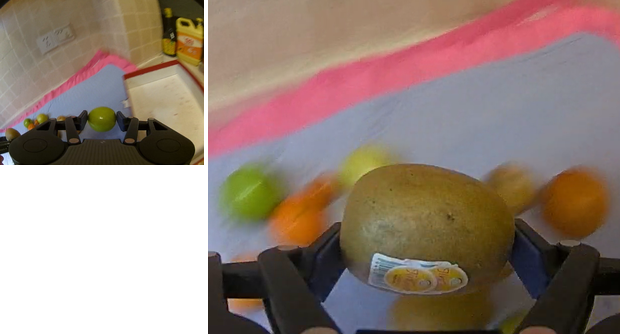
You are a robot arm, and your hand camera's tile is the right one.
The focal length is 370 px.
[request] Tell me how far into the scene the brown stickered kiwi at pixel (x=426, y=226) sits, measured from the camera.
A. 0.119 meters
B. 0.054 meters
[reply] A.
[request] camera to the point at (x=479, y=162) distance pls
A. 0.727 meters
B. 0.352 meters
[reply] B.
[request] Check whether the point at (x=274, y=154) lies at a greater depth than the point at (x=501, y=219).
A. Yes
B. No
[reply] A.
[request] What distance separates the point at (x=604, y=9) from the camera?
A. 0.142 meters
B. 0.259 meters
C. 0.867 meters
D. 0.474 meters
[reply] D.
[request] For the log: distance between the point at (x=274, y=154) and the brown stickered kiwi at pixel (x=426, y=226)?
A. 0.151 meters
B. 0.267 meters
[reply] B.
[request] When you look at this photo, can you tell me which of the two, the point at (x=572, y=96) or the point at (x=557, y=333), is positioned farther away from the camera that took it?
A. the point at (x=572, y=96)
B. the point at (x=557, y=333)
[reply] A.
[request] How far does the point at (x=405, y=180) lie from the point of view of this shot?
A. 0.266 meters
B. 0.550 meters
C. 0.129 meters
[reply] C.
[request] Using depth, how far is the point at (x=405, y=180) from the point at (x=572, y=96)?
A. 0.239 meters
B. 0.367 meters
C. 0.563 meters
[reply] B.
